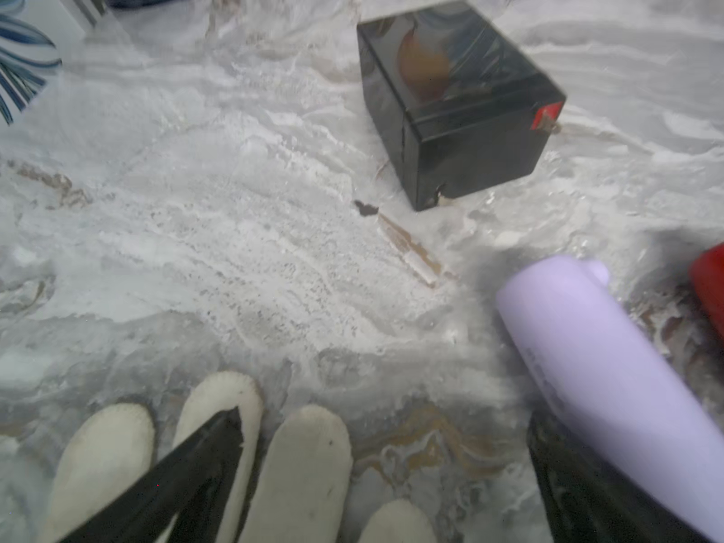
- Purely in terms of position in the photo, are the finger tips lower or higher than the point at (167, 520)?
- Higher.
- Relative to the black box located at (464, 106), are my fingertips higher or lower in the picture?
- Lower.
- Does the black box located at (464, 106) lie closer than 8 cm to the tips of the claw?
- No.
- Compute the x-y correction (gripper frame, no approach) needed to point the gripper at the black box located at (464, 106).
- Right: 3.6 cm, then up: 8.3 cm.
